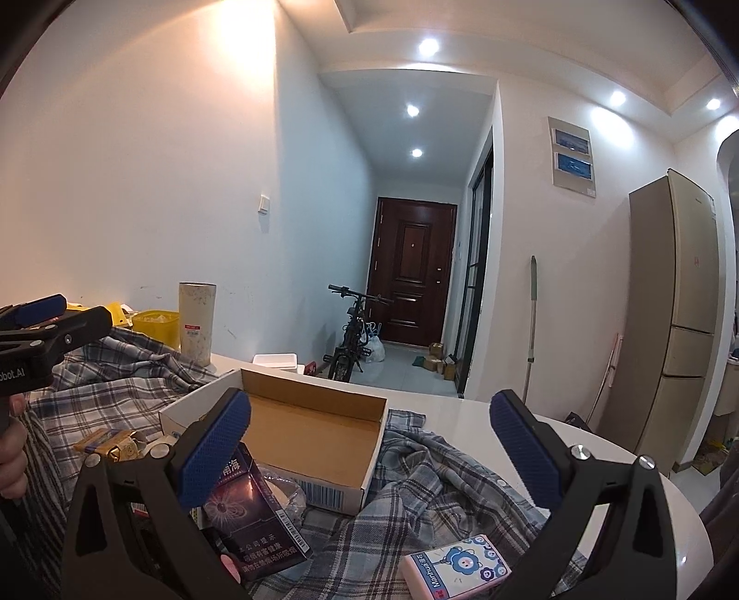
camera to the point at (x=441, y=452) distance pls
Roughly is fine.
286 mm
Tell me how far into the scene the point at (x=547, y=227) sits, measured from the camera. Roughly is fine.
1308 mm
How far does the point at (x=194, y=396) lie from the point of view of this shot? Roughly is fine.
303 mm
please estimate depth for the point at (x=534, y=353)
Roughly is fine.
1364 mm
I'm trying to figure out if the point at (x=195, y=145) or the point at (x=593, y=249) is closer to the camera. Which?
the point at (x=195, y=145)
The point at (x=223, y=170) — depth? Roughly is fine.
1011 mm
